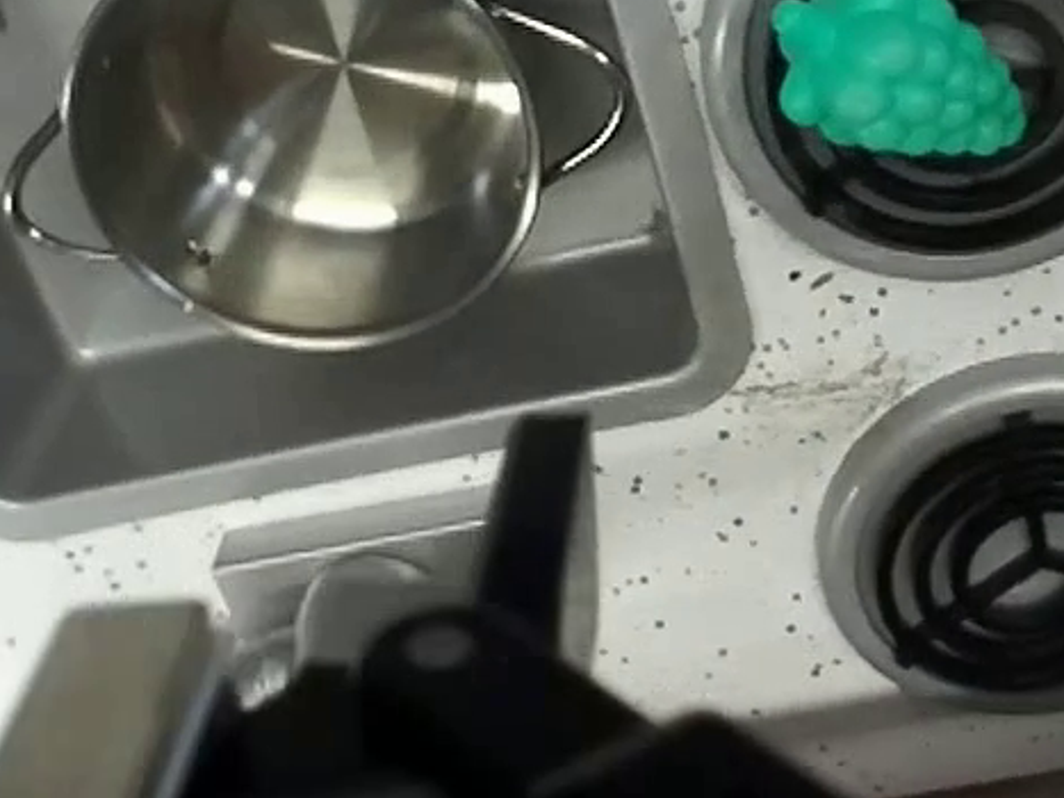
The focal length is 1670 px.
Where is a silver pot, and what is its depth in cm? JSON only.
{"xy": [292, 117], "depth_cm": 51.7}
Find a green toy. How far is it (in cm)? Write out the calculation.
Location: (901, 87)
Edge pixels: (787, 61), (1001, 61)
Span in pixels = 1001 − 787 = 214 px
Actual span ≈ 5.4 cm
Depth = focal length × actual span ÷ span in pixels = 1670 × 5.4 ÷ 214 = 42.1 cm
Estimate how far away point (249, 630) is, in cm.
51.5
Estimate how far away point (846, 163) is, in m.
0.442
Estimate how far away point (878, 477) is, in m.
0.507
